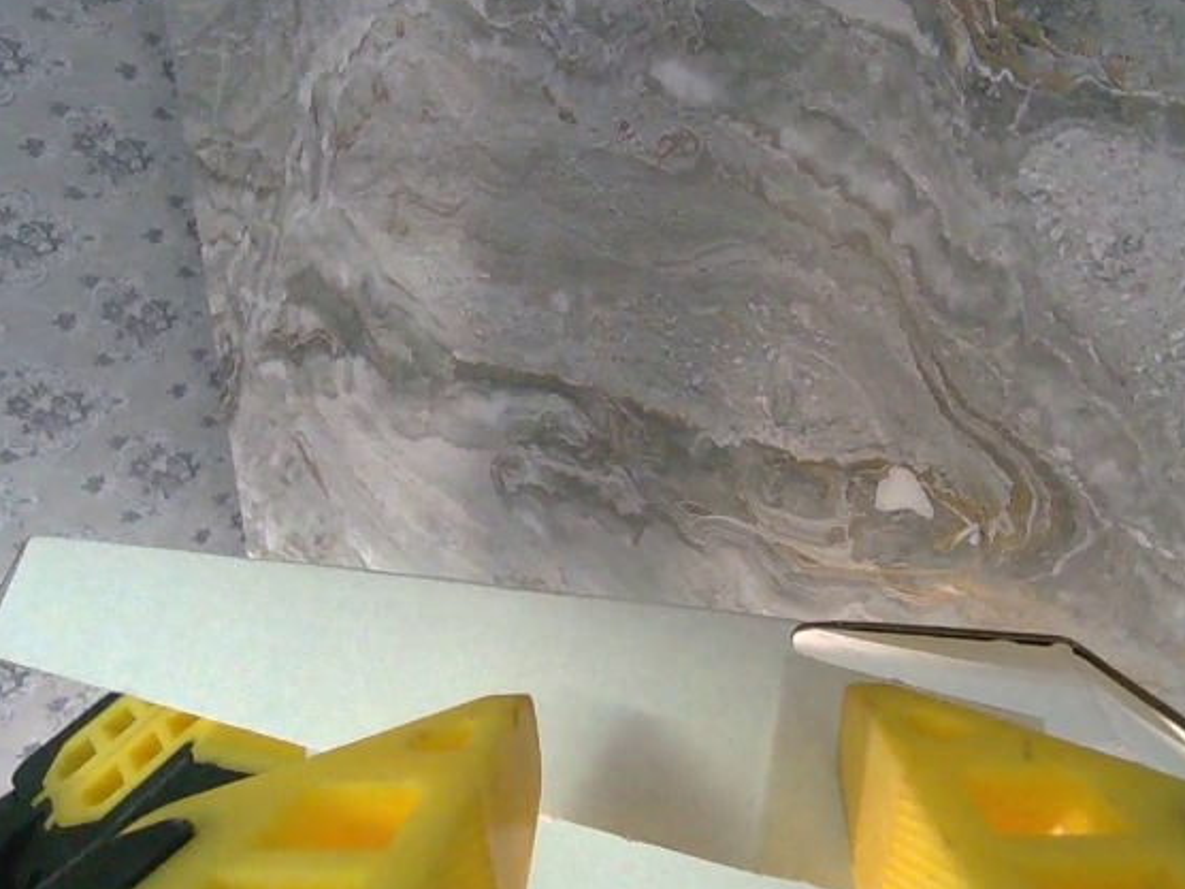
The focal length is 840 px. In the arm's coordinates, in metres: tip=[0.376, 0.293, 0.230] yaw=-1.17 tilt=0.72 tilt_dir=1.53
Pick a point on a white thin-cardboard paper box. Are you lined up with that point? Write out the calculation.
White thin-cardboard paper box: pixel (689, 721)
Where the gripper would land, going straight down: (722, 707)
Gap right in the image ≈ -0.003 m
Gap up in the image ≈ -0.003 m
Image right, in the arm's axes = (cos(yaw), sin(yaw)) = (cos(-1.17), sin(-1.17)) = (0.390, -0.921)
Image up, in the arm's axes = (-sin(yaw), cos(yaw)) = (0.921, 0.390)
Move = gap right · image right + gap up · image up = -0.003 · (0.390, -0.921) + (-0.003) · (0.921, 0.390) = (-0.004, 0.002) m
New position = tip + move = (0.376, 0.293) + (-0.004, 0.002) = (0.372, 0.295) m
Length of the move = √((-0.004)² + 0.002²) = 0.004 m
Lined up (within 0.02 m)? 0.004 < 0.02, so yes
